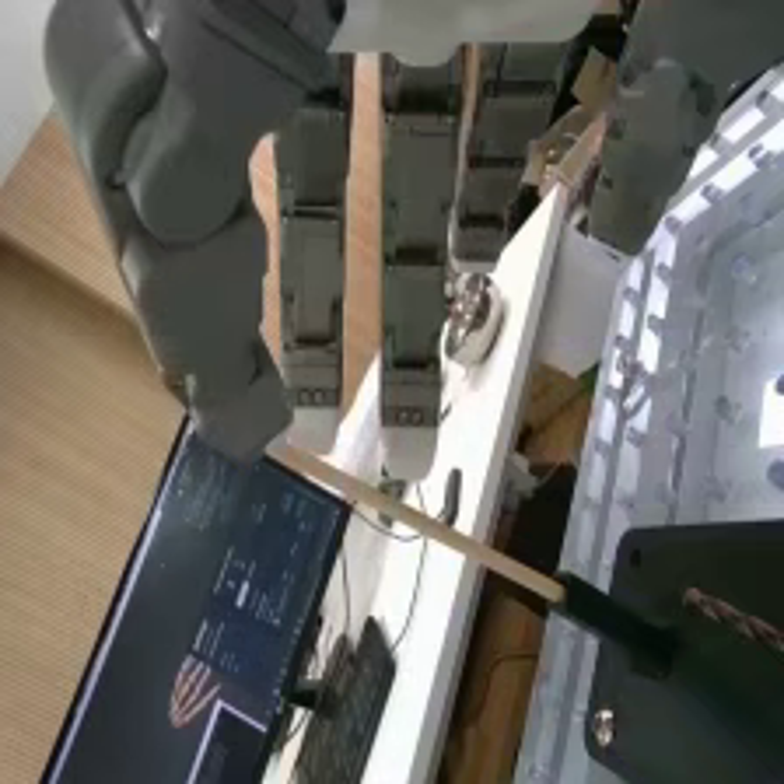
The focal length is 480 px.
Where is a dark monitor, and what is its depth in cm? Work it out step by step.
Pixel: (208, 631)
Edge pixels: (113, 602), (294, 675)
Apparent span = sqrt((294 - 113)^2 + (675 - 602)^2) = 195 px
Physical span ≈ 31.7 cm
Depth = focal length * physical span / apparent span = 480 * 31.7 / 195 = 78.0 cm
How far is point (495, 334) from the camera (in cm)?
68.5
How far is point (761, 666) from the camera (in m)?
0.13
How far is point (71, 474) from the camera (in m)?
2.29
